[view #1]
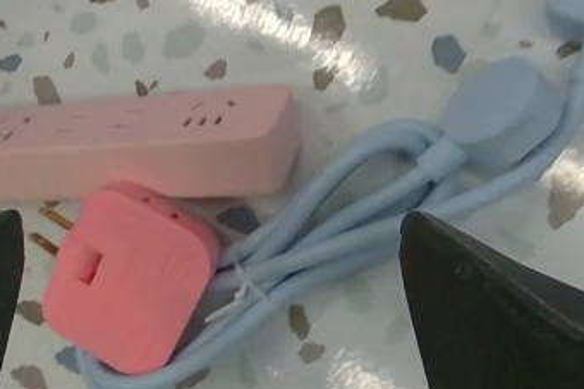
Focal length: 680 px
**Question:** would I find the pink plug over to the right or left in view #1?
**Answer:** left

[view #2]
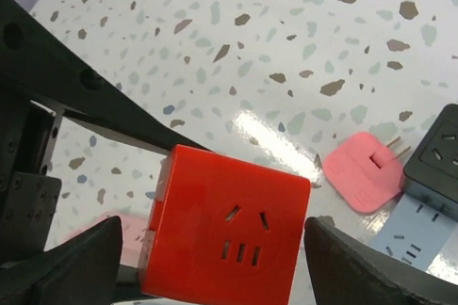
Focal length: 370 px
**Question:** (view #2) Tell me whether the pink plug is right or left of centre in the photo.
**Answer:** right

